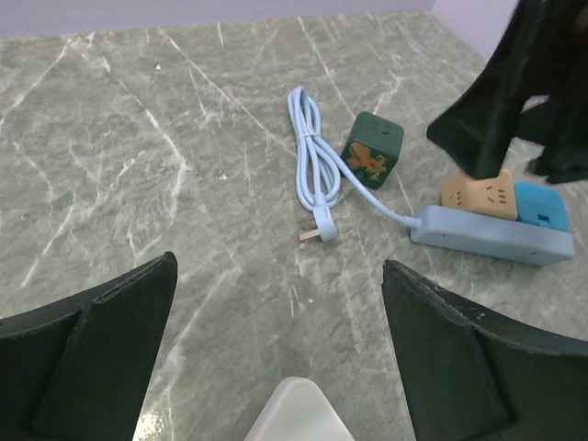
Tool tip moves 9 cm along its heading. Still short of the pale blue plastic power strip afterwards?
yes
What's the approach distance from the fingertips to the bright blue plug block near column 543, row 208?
18.6 cm
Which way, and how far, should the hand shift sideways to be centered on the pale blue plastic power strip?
right 20.3 cm
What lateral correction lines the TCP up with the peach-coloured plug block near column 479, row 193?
right 19.4 cm
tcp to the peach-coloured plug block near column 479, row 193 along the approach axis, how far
17.7 cm
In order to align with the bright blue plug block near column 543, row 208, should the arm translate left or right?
right
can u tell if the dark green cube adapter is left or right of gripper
right
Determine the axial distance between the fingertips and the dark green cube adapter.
21.7 cm
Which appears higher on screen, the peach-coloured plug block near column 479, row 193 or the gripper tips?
the peach-coloured plug block near column 479, row 193
